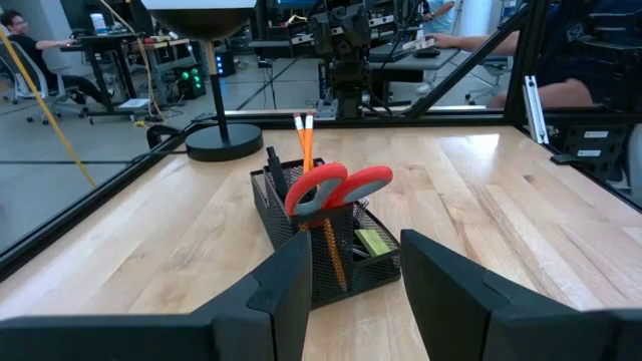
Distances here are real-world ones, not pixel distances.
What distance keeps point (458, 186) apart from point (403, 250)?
407mm

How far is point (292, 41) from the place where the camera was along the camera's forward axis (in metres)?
0.55

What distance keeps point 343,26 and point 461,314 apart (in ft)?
1.70

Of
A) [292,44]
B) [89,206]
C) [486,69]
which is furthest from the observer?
[486,69]

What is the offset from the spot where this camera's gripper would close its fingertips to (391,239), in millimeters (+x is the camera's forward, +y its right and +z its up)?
(206, 56, -35)

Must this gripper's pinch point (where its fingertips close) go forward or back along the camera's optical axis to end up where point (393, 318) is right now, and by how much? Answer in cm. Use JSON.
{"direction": "forward", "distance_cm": 16.3}

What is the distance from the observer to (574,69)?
773 millimetres

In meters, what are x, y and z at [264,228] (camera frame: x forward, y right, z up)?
(0.397, -0.072, -0.054)

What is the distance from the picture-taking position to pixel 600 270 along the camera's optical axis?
1.016 feet

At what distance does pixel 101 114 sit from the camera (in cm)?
402.3

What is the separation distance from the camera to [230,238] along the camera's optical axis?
381 millimetres

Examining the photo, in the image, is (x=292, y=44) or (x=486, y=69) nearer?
(x=292, y=44)

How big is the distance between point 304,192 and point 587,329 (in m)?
0.17

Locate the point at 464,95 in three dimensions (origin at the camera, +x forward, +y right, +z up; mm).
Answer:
(3390, 1481, 925)

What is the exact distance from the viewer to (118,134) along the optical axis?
3532 millimetres

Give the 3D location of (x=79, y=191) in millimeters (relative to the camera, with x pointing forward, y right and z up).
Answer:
(2416, -1834, -53)

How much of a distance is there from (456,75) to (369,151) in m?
0.26

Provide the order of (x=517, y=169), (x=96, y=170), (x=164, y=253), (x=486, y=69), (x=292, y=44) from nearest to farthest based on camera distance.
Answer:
1. (x=164, y=253)
2. (x=517, y=169)
3. (x=292, y=44)
4. (x=96, y=170)
5. (x=486, y=69)

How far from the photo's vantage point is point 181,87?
4.43 m

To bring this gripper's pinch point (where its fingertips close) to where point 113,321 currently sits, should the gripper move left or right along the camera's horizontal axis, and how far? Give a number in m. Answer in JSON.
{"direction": "left", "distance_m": 0.033}

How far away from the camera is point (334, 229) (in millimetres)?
246

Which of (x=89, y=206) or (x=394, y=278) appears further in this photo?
(x=89, y=206)

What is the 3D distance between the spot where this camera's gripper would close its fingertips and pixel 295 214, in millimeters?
119

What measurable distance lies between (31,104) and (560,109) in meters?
5.86

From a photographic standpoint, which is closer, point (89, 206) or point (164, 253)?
point (164, 253)

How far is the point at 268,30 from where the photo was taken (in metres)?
1.32

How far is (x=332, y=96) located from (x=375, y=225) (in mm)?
476
